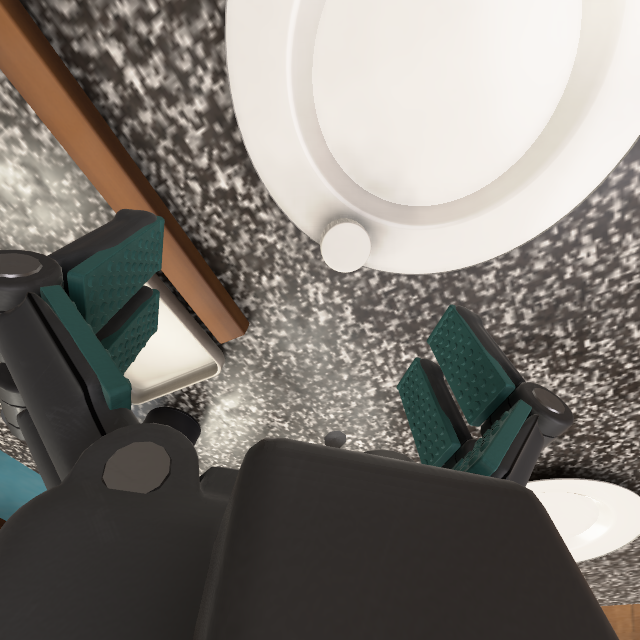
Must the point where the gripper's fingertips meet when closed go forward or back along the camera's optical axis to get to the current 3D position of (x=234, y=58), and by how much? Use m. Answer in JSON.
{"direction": "forward", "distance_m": 0.059}

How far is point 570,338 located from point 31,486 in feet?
4.838

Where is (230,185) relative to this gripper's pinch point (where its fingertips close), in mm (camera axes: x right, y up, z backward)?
(-62, 103, -117)

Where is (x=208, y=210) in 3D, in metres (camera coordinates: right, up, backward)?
(-0.091, 0.089, -0.265)

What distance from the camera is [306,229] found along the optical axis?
0.250 metres

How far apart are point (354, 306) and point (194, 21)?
0.229 meters

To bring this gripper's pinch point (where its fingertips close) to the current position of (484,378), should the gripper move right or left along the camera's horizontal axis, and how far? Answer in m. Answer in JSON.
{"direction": "right", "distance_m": 0.061}

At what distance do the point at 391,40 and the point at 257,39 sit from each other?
0.080 meters

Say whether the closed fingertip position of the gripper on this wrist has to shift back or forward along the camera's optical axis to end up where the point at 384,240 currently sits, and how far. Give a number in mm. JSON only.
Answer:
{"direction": "forward", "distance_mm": 116}

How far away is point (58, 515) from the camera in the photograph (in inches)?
1.43

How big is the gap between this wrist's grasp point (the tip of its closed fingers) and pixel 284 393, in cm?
25.8

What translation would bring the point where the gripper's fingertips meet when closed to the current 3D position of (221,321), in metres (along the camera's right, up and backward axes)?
(-0.084, -0.003, -0.166)

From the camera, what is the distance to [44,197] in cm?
26.9

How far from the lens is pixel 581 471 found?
0.416 m

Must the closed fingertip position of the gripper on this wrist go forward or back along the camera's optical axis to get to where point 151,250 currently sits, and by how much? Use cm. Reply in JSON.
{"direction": "back", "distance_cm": 2.7}

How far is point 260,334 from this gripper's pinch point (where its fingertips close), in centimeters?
20.4

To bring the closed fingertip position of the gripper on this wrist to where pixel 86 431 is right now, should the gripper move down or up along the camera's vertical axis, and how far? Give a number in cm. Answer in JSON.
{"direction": "down", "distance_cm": 1.9}

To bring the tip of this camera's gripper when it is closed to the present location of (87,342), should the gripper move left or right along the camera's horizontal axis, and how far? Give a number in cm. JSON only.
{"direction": "left", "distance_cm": 3.5}

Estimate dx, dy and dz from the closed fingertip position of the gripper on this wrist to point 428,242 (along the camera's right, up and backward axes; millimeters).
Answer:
(92, 58, -114)

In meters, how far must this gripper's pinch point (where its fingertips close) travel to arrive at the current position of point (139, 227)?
0.066
